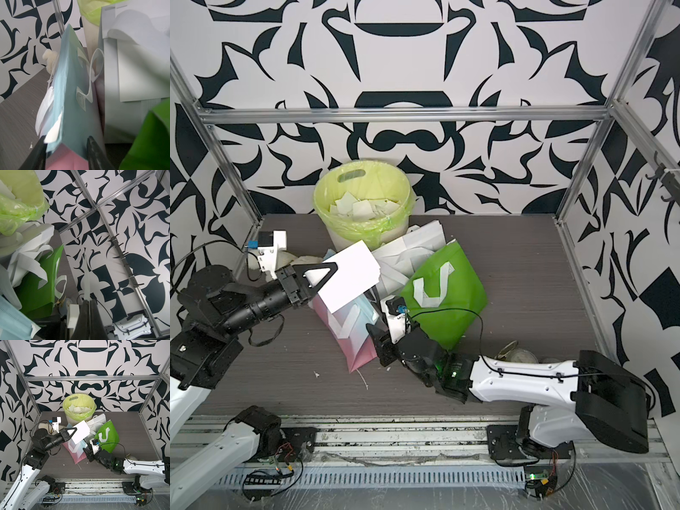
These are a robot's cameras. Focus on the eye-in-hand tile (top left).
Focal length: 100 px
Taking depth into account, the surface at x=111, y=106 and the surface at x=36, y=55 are 0.60 metres apart.
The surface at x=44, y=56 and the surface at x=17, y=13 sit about 0.25 metres from each other.
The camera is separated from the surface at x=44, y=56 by 0.48 metres.
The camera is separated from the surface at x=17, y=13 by 0.45 metres.
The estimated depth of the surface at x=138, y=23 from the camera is 0.10 metres.
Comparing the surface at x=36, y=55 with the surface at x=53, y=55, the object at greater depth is the surface at x=36, y=55.
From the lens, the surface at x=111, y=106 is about 0.17 metres away.
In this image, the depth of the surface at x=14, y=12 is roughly 0.43 metres.
